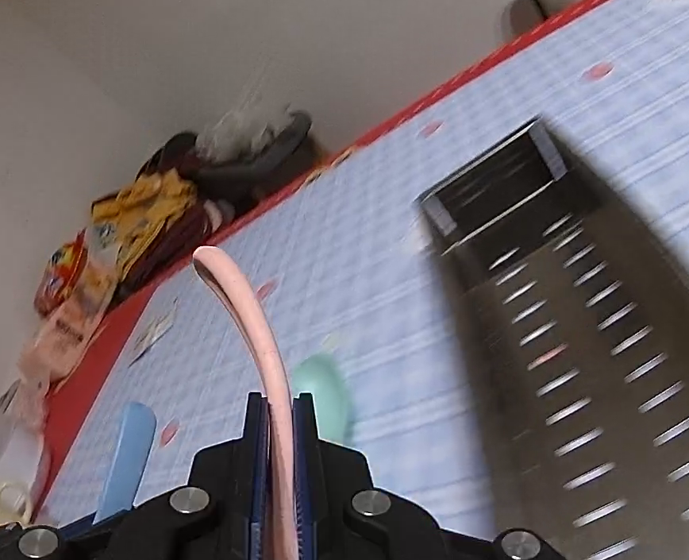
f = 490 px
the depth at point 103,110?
Around 1.267 meters
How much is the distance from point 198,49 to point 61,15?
Around 0.477 meters
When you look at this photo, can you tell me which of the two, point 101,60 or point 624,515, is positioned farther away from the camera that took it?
Point 101,60
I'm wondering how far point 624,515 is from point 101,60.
Around 1.569 meters
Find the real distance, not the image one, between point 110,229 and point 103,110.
Around 0.466 meters
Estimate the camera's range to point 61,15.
Around 1.142 meters
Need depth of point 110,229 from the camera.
Around 1.062 meters
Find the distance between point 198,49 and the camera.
Around 1.212 meters
